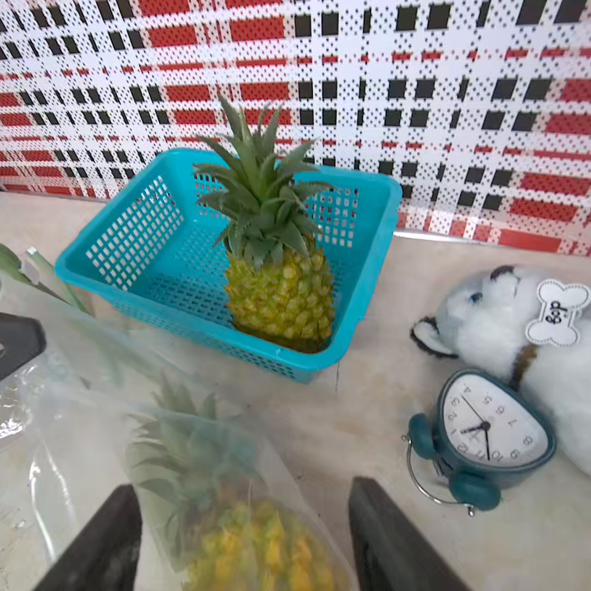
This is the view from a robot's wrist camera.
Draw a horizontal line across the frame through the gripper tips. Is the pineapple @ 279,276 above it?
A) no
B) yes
B) yes
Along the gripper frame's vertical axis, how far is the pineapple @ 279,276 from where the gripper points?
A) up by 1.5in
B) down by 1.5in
B) down by 1.5in
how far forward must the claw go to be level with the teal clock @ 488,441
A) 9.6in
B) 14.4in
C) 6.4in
C) 6.4in
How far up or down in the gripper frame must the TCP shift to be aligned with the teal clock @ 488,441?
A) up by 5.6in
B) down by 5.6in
B) down by 5.6in
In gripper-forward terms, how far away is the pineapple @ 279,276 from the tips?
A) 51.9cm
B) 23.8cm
B) 23.8cm
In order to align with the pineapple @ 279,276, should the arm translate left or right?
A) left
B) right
B) right
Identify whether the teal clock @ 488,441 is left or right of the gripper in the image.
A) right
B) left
A) right
